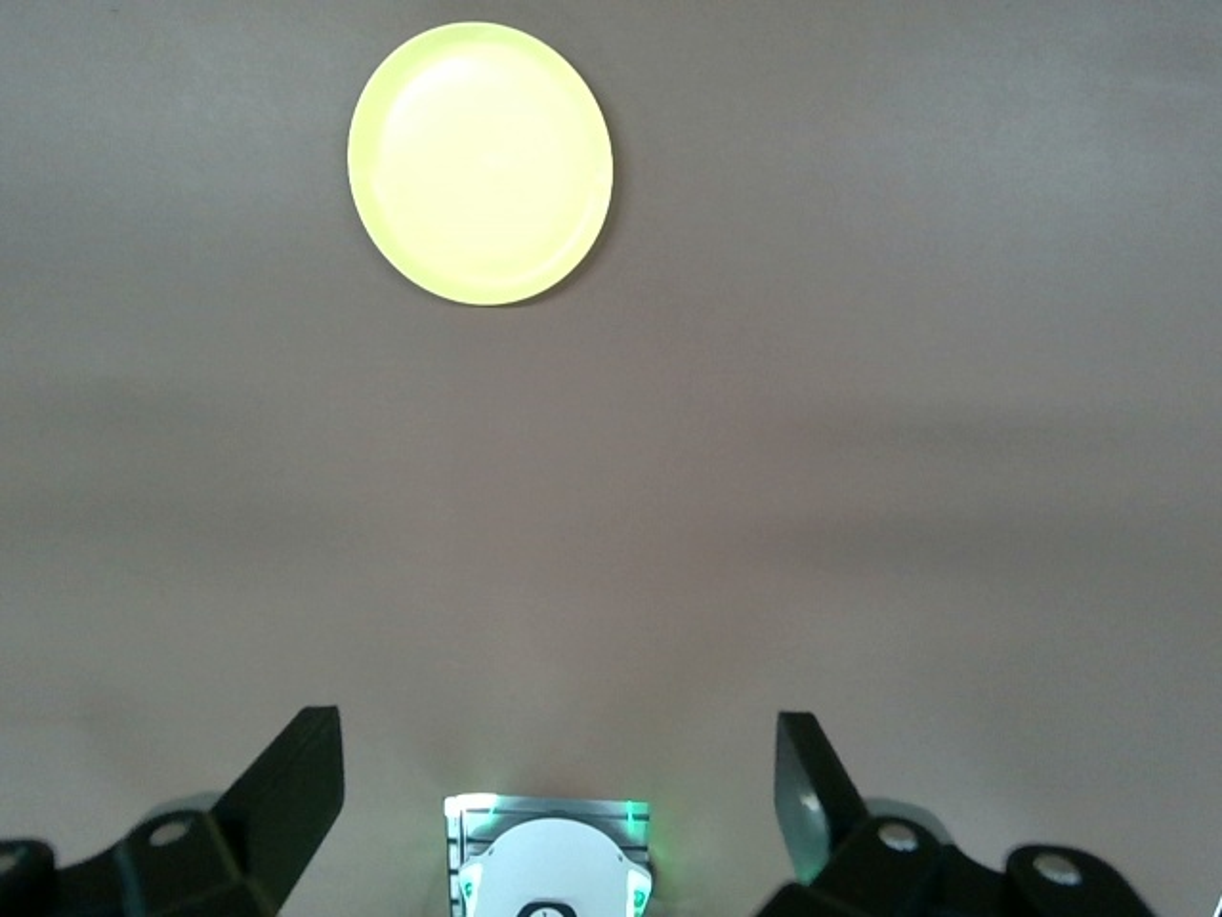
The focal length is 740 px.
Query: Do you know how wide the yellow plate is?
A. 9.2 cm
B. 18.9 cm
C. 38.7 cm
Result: B
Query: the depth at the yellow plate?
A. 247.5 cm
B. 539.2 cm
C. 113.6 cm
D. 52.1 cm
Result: D
